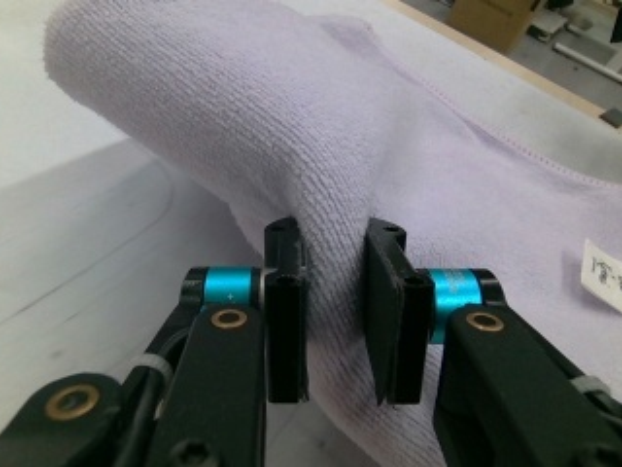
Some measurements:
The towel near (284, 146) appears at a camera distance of 9.4 cm.
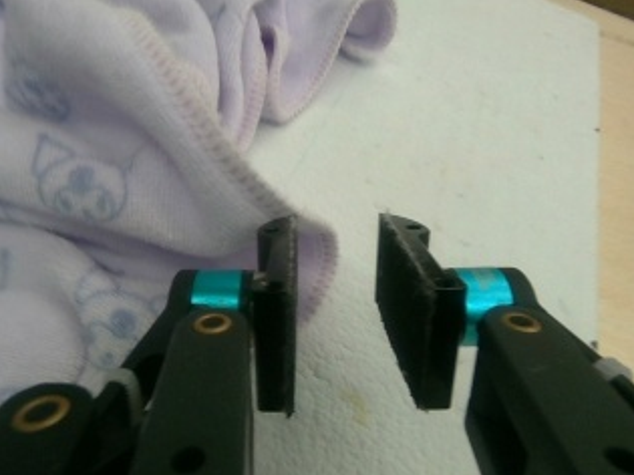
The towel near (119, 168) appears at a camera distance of 11.3 cm.
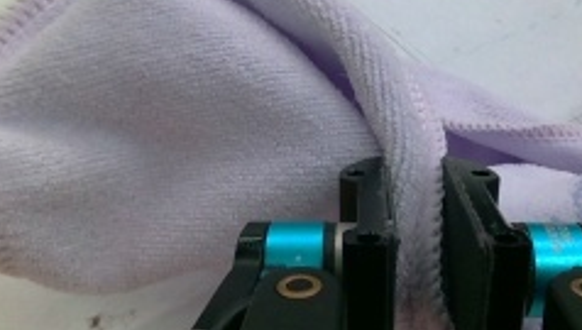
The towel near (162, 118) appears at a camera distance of 10.7 cm.
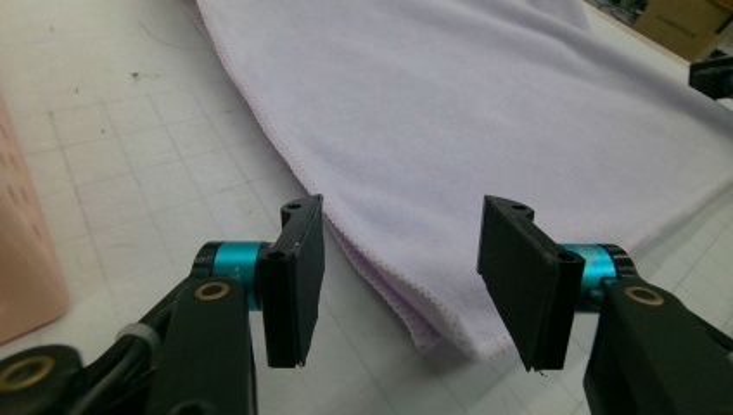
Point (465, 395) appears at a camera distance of 12.8 cm.
